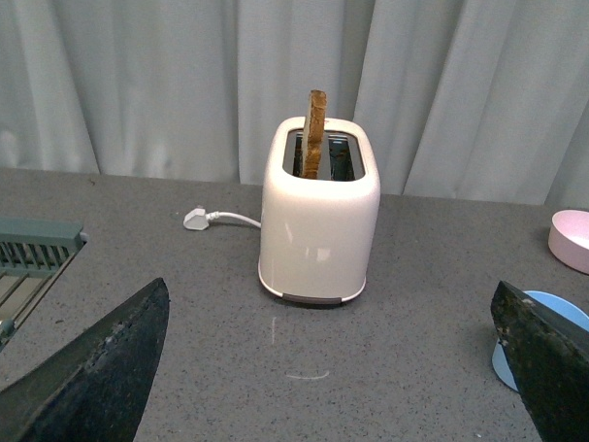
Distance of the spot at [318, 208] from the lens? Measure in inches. 15.7 inches
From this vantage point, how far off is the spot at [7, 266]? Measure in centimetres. 58.1 centimetres
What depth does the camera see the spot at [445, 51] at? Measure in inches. 23.5 inches
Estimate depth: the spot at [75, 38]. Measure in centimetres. 61.7 centimetres
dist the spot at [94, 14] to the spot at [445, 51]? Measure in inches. 21.6 inches
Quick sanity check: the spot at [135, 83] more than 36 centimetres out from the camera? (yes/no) yes
